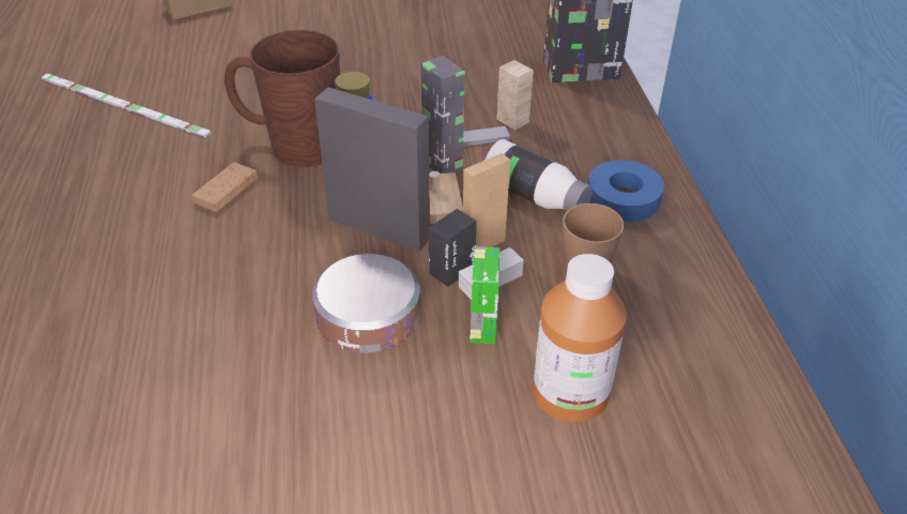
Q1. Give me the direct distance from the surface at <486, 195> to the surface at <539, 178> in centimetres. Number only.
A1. 8

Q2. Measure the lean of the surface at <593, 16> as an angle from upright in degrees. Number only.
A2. 0

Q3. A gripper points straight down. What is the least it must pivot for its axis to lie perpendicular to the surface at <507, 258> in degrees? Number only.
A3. 1

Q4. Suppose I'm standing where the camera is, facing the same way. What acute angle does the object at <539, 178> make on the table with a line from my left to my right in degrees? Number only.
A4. 38

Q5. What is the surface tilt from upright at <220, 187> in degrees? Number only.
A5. 90

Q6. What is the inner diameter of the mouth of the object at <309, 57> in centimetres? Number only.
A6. 8

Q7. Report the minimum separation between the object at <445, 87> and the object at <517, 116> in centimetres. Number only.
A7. 8

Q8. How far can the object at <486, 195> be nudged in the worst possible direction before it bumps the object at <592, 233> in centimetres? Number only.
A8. 5

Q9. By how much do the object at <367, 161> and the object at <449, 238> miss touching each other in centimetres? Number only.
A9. 3

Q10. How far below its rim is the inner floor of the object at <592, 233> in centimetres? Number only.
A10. 5

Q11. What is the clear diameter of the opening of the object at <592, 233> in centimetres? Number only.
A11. 5

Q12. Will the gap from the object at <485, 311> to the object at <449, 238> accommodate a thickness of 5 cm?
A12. No

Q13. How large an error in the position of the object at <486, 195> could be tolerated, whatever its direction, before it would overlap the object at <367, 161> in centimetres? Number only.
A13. 3

